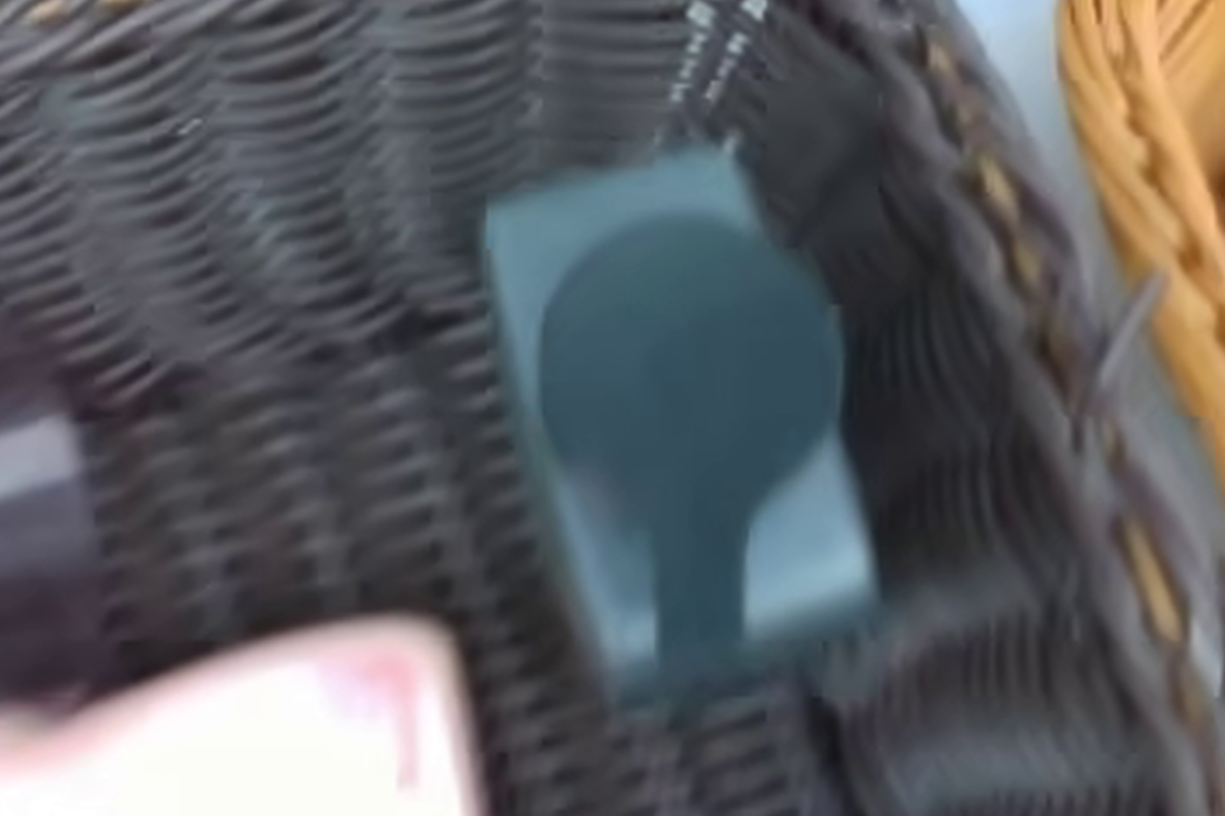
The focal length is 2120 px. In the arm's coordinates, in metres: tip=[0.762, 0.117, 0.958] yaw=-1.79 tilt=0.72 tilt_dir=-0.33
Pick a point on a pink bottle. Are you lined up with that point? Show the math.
Pink bottle: pixel (250, 800)
Going straight down, the gripper lands at: (461, 769)
Gap right in the picture ~ -0.029 m
Gap up in the picture ~ -0.003 m
Picture right, in the arm's axes = (cos(yaw), sin(yaw)) = (cos(-1.79), sin(-1.79)) = (-0.217, -0.976)
Picture up, in the arm's axes = (-sin(yaw), cos(yaw)) = (0.976, -0.217)
Move = gap right * picture right + gap up * picture up = -0.029 * (-0.217, -0.976) + (-0.003) * (0.976, -0.217) = (0.003, 0.029) m
Target = tip + move = (0.762, 0.117) + (0.003, 0.029) = (0.765, 0.146) m
Length of the move = sqrt(0.003**2 + 0.029**2) = 0.029 m
Lined up (within 0.02 m)? 0.029 >= 0.02, so no
